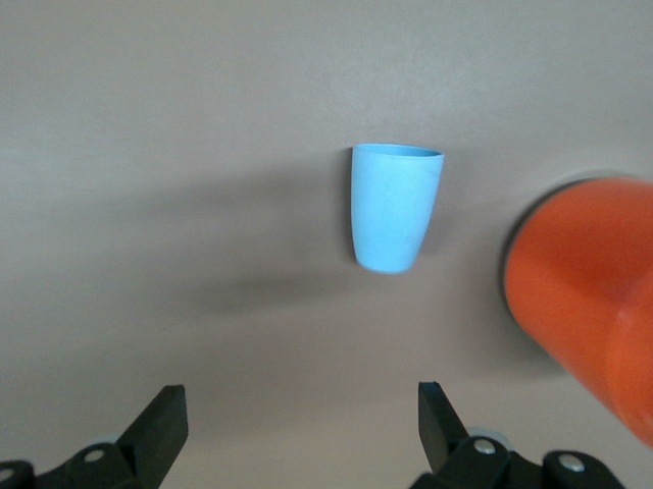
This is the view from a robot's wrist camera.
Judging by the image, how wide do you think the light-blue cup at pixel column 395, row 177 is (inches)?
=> Around 2.5in
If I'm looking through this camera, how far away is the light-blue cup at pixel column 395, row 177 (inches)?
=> Around 11.6in
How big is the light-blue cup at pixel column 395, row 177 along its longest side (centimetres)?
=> Around 11.1cm
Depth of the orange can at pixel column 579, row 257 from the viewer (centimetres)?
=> Around 28.3cm
